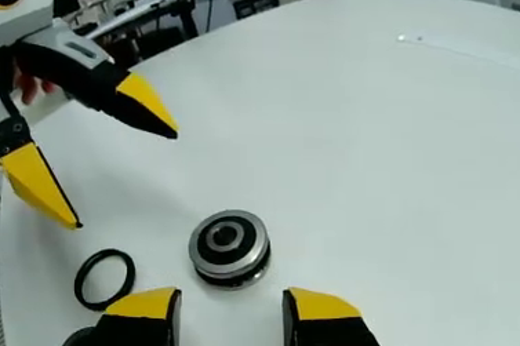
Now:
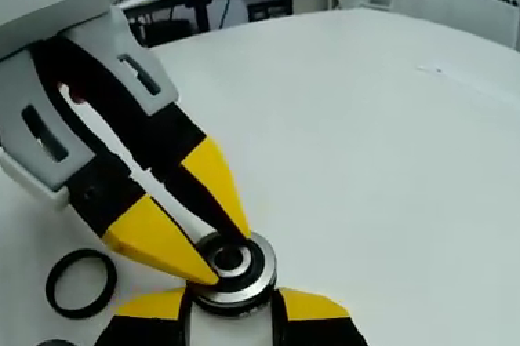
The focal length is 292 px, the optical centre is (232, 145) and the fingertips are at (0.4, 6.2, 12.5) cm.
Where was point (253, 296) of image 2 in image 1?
[248, 264]
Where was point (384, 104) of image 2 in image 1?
[367, 80]
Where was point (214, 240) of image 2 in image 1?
[210, 223]
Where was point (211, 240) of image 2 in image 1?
[208, 224]
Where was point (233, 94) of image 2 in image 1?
[223, 92]
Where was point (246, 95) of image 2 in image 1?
[234, 91]
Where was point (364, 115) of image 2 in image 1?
[348, 93]
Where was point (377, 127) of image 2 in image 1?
[361, 103]
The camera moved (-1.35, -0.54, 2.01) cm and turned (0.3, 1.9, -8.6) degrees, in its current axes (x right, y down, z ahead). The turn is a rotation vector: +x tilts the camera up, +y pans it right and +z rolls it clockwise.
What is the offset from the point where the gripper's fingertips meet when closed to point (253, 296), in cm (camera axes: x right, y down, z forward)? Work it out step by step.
In image 1: (248, 264)
Lens distortion: large, but it has little effect on this depth
Without the rotation = (248, 264) rotated by (-0.3, -1.9, 8.6) degrees = (220, 266)
Parallax in x = 220 - 253 = -33 px
Pixels from centre = 220 - 232 = -12 px
Depth = (focal length * move right - pixels from centre * move ahead) / parallax = (292 * (-1.35) - (-12) * 2.01) / (-33) = (-394.2 - (-24.12)) / (-33) = -370.08 / (-33) = 11.2 cm
Right of the camera: about 0.9 cm
Down from the camera: about 6.4 cm
Offset = (right, down, depth) - fingertips = (0.9, 6.4, 11.2) - (0.4, 6.2, 12.5) = (0.5, 0.2, -1.3) cm
If I closed now, would that point be between the fingertips? yes
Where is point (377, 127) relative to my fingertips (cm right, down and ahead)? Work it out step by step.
In image 1: (361, 103)
Lens distortion: too large to triangulate
Depth: about 24.2 cm
Right of the camera: about 13.1 cm
Down from the camera: about -1.7 cm
Offset = (right, down, depth) - fingertips = (13.1, -1.7, 24.2) - (0.4, 6.2, 12.5) = (12.7, -7.9, 11.7) cm
If I closed now, would that point be between the fingertips? no
